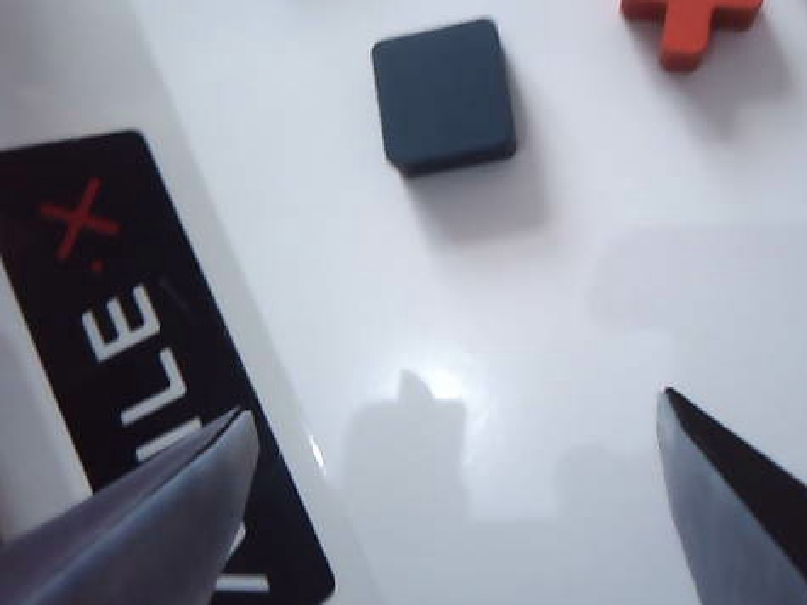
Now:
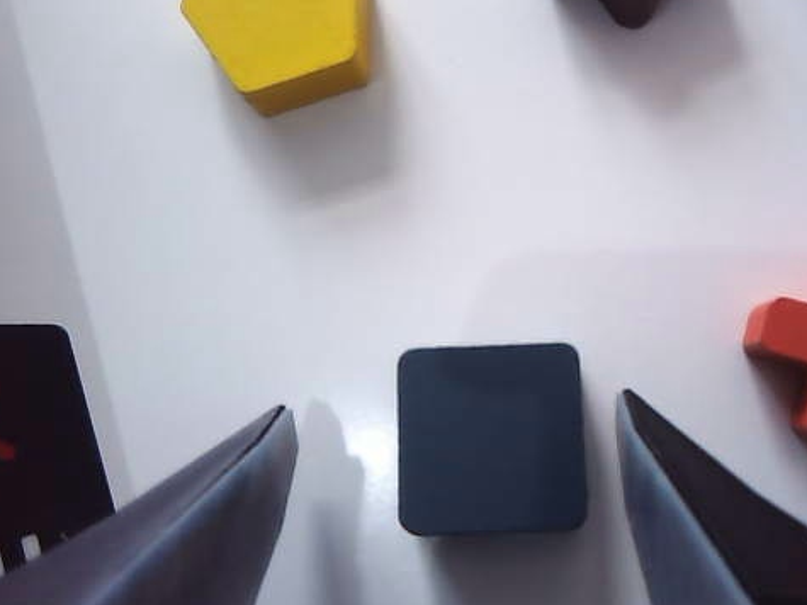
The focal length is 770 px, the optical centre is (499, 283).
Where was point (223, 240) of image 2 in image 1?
[238, 5]
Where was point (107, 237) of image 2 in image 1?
[158, 17]
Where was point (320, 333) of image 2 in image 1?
[316, 59]
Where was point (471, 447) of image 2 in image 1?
[426, 99]
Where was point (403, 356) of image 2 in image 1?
[371, 46]
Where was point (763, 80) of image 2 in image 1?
out of view
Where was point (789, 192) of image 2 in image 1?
out of view
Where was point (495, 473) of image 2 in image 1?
[444, 113]
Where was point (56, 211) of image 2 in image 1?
[119, 48]
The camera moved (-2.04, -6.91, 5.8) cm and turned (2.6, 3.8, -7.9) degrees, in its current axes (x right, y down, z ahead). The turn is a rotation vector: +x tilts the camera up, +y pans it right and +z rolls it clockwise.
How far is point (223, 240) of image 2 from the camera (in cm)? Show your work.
In image 1: (238, 5)
Lens distortion: small
With the camera's turn undone = (238, 5) rotated by (-2.6, -3.8, 7.9) degrees = (224, 1)
Parallax in y = 1 - 240 = -239 px
Pixels from centre = 1 - 283 = -282 px
Depth = (focal length * move down - pixels from centre * move ahead) / parallax = (770 * (-6.91) - (-282) * 5.8) / (-239) = (-5320.7 - (-1635.6)) / (-239) = -3685.1 / (-239) = 15.4 cm
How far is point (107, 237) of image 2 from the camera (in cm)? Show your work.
In image 1: (158, 17)
Lens distortion: small
With the camera's turn undone = (158, 17) rotated by (-2.6, -3.8, 7.9) degrees = (140, 0)
Parallax in y = 0 - 237 = -237 px
Pixels from centre = 0 - 283 = -283 px
Depth = (focal length * move down - pixels from centre * move ahead) / parallax = (770 * (-6.91) - (-283) * 5.8) / (-237) = (-5320.7 - (-1641.4)) / (-237) = -3679.3 / (-237) = 15.5 cm
